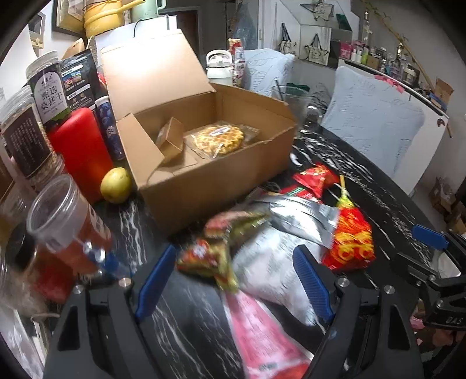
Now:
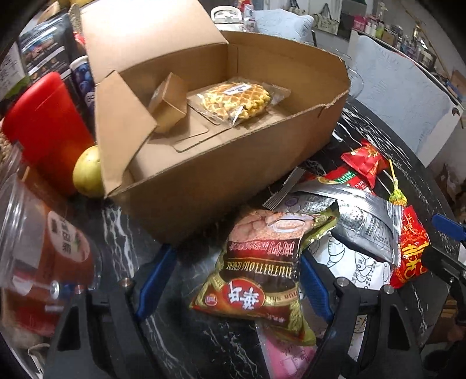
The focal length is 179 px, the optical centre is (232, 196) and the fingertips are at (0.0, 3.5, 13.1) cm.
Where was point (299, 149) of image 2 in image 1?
[254, 173]
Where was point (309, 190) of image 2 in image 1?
[261, 199]
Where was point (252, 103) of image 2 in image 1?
[229, 142]
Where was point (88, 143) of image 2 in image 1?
[111, 166]
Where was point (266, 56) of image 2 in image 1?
[242, 103]
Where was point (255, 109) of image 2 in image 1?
[231, 146]
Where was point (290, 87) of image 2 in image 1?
[259, 127]
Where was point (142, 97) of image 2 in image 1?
[151, 135]
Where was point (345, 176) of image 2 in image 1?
[295, 190]
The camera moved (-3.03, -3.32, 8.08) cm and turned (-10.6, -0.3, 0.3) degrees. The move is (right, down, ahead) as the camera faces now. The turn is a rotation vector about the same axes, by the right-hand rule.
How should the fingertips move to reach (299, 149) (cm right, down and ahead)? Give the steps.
Match in image 1: (254, 173)
Lens distortion: too large to triangulate
Depth by eye ≈ 14.6 cm
Right of the camera ≈ 6.0 cm
Down from the camera ≈ -4.2 cm
From the fingertips = (right, down, depth) − fingertips = (6.0, -4.2, 14.6) − (0.0, 3.5, 13.1) = (6.0, -7.7, 1.5) cm
Is that point where the fingertips would close? no
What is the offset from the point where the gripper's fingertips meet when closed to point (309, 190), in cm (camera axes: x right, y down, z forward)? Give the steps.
Match in image 1: (261, 199)
Lens distortion: too large to triangulate
Depth by eye ≈ 14.7 cm
Right of the camera ≈ 6.8 cm
Down from the camera ≈ -0.6 cm
From the fingertips = (right, down, depth) − fingertips = (6.8, -0.6, 14.7) − (0.0, 3.5, 13.1) = (6.8, -4.1, 1.6) cm
Is that point where the fingertips would close? no
